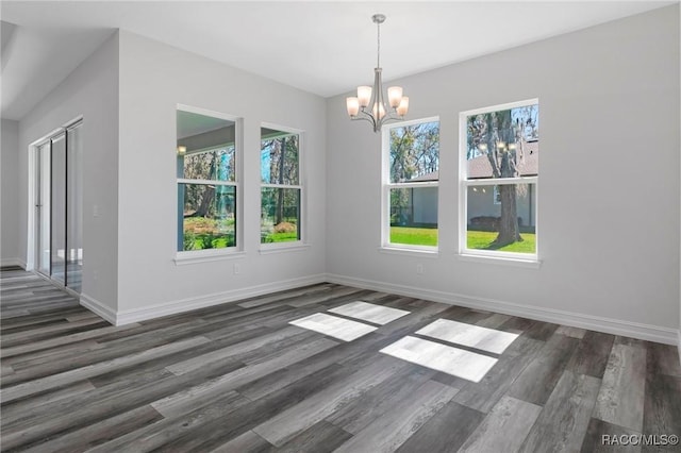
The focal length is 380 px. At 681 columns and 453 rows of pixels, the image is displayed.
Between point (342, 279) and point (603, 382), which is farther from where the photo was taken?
point (342, 279)

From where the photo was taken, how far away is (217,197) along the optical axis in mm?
4695

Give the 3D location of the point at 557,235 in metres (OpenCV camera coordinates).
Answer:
(2.20, 0.09, 3.85)

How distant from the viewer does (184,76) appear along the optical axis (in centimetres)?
421

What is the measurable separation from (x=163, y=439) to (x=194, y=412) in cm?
27

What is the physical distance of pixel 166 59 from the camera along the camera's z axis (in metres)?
4.05

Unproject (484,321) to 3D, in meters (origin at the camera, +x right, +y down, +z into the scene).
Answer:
(1.48, 0.98, 3.89)

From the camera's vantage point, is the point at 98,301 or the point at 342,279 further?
the point at 342,279

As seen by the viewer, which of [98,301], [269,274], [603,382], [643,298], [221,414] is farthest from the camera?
[269,274]

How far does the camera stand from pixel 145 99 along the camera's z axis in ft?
12.8

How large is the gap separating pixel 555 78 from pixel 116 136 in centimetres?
444

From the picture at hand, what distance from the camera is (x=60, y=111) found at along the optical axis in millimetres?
5258

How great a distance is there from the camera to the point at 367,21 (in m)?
3.54

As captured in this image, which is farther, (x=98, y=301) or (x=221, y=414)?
(x=98, y=301)

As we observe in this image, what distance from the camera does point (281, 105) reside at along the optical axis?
530cm

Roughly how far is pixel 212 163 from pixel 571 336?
4255mm

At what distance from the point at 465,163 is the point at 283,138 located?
257 centimetres

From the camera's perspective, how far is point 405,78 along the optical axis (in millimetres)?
4996

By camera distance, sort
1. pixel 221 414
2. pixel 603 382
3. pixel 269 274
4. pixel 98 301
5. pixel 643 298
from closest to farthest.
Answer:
1. pixel 221 414
2. pixel 603 382
3. pixel 643 298
4. pixel 98 301
5. pixel 269 274

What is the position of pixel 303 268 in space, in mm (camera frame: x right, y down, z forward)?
(-553, 633, 5707)

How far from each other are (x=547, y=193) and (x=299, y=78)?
336 cm

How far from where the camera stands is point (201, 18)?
11.5 feet

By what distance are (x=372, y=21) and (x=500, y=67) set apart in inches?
63.6
